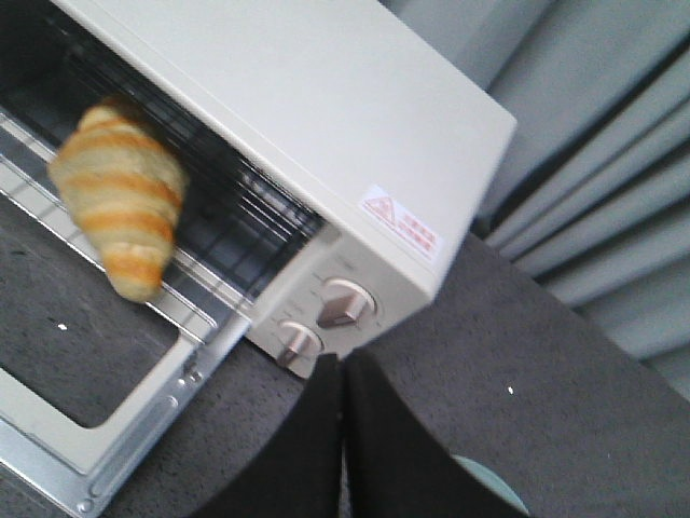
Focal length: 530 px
Estimate the real-world distance between the point at (626, 54) and the point at (566, 81). In m, please. Answer: 0.057 m
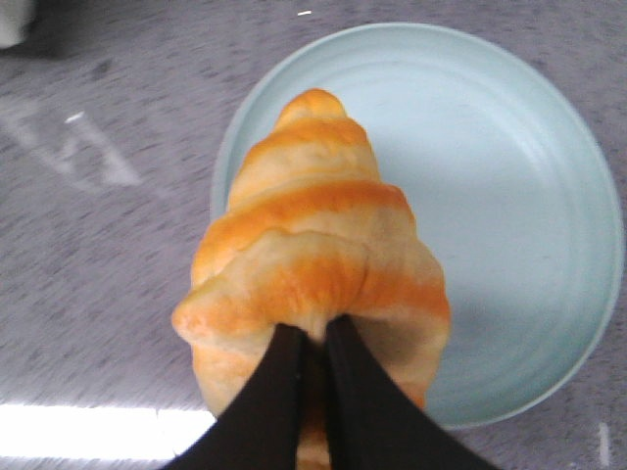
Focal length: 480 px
Estimate the real-world distance between the point at (331, 208) and the point at (515, 455). In m, please. Answer: 0.198 m
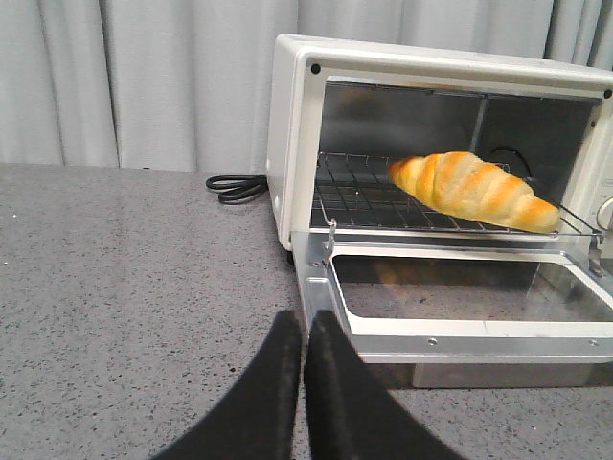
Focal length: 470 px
Estimate the real-world distance between the point at (488, 92) and the point at (254, 21). In m, please. Answer: 0.353 m
